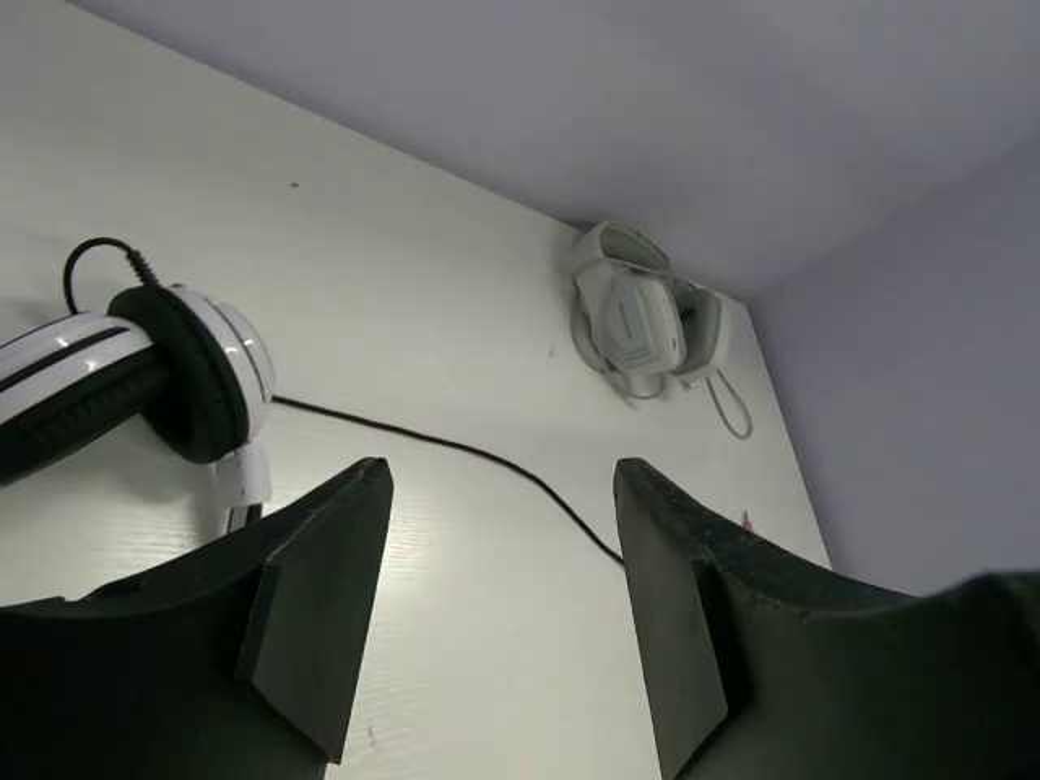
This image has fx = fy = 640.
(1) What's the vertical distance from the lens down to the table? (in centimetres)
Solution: 39.6
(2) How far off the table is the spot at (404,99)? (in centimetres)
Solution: 5.1
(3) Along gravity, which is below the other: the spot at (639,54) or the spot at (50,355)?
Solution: spot at (50,355)
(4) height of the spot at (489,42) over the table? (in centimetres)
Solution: 13.9
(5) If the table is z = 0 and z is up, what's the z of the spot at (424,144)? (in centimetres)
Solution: 1.6
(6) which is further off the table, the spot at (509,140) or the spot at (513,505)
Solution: spot at (509,140)
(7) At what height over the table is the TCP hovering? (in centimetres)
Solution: 28.6
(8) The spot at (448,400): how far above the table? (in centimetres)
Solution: 0.0
